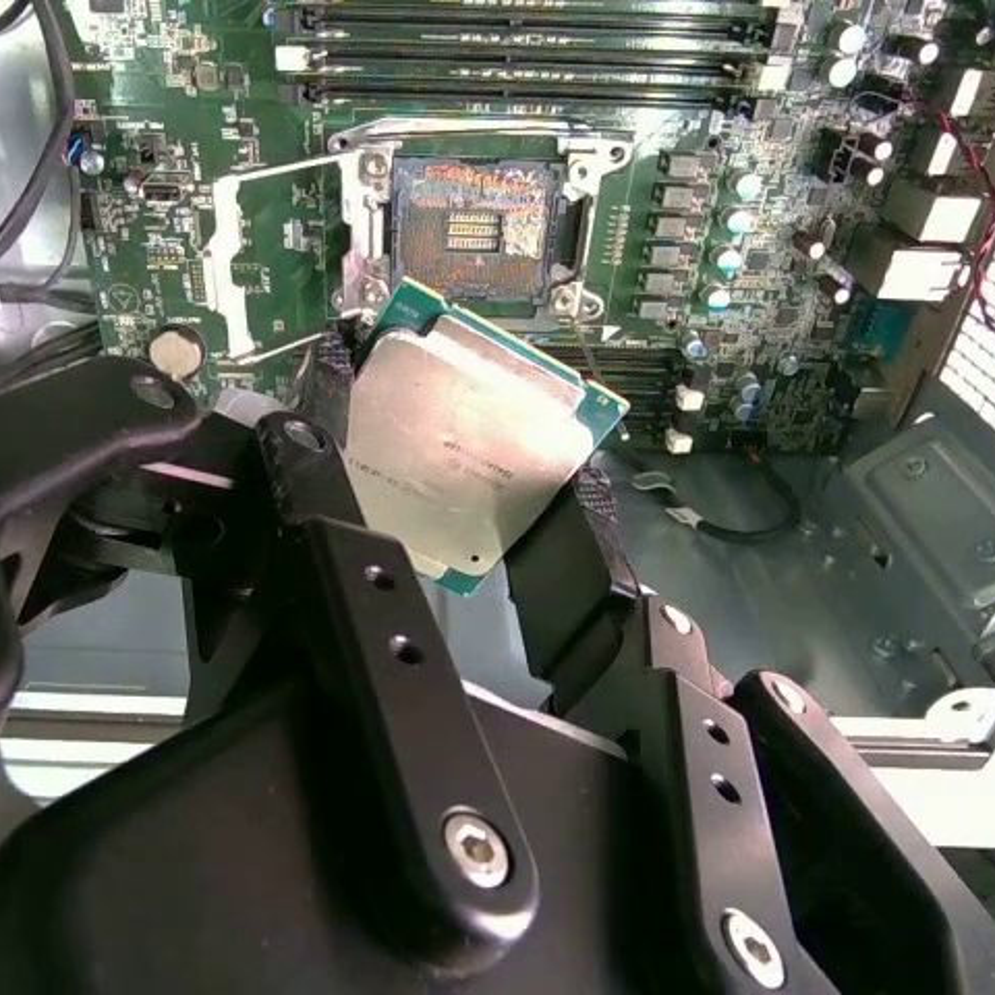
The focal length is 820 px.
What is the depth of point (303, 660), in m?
0.084
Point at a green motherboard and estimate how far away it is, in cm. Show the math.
Position in the image: (691, 195)
Endpoints: (83, 225), (977, 225)
Apparent span = 977 - 83 = 894 px
True span: about 30.2 cm
Depth = focal length * true span / apparent span = 820 * 30.2 / 894 = 27.7 cm
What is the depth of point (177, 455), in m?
0.106
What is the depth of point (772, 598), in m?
0.280
